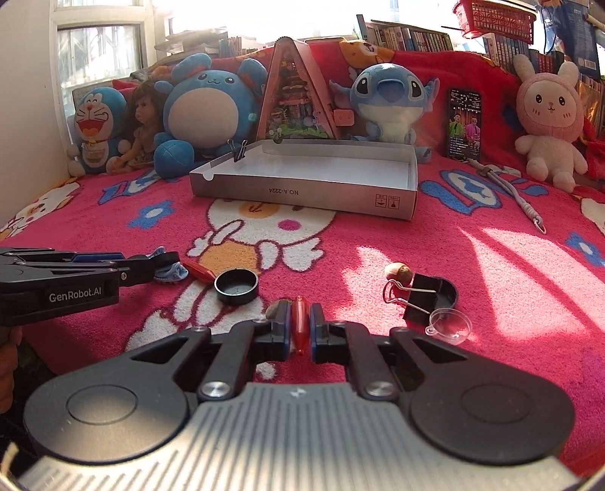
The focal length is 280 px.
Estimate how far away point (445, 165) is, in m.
0.453
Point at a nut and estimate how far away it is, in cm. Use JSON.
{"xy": [397, 272], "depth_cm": 20.1}
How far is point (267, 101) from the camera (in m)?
0.494
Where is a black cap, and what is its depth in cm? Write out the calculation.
Location: (236, 285)
Opposite edges: (216, 290), (258, 283)
Size in the image = √((258 - 216)² + (290 - 283)²) = 43 px
Actual size ≈ 3.3 cm
Depth = focal length × actual size / size in the image = 280 × 3.3 / 43 = 21.5 cm
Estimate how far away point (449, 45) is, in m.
0.467
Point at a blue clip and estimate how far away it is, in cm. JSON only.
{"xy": [172, 272], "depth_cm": 21.5}
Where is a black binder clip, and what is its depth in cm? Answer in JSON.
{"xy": [419, 298], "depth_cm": 17.2}
